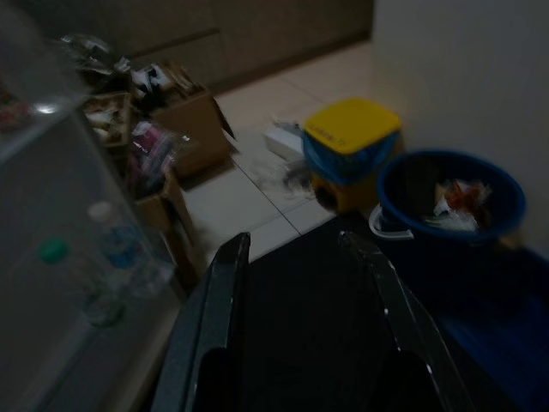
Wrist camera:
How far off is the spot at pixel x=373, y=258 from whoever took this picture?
4 inches.

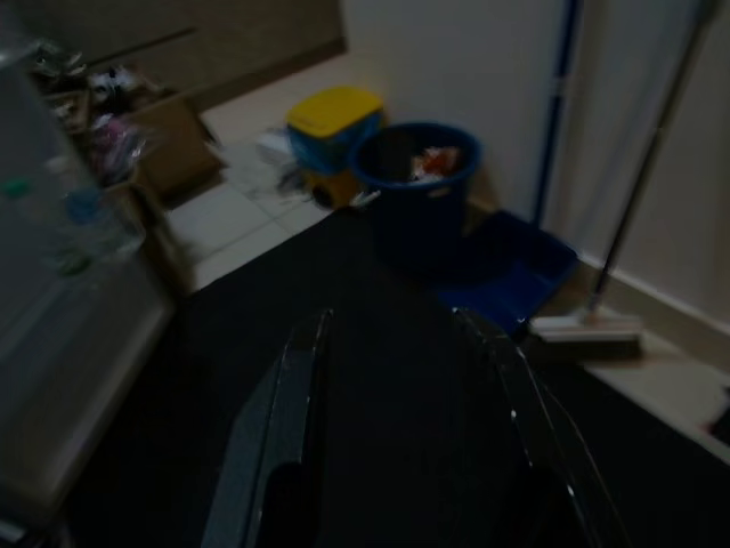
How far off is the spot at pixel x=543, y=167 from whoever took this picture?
36 inches.

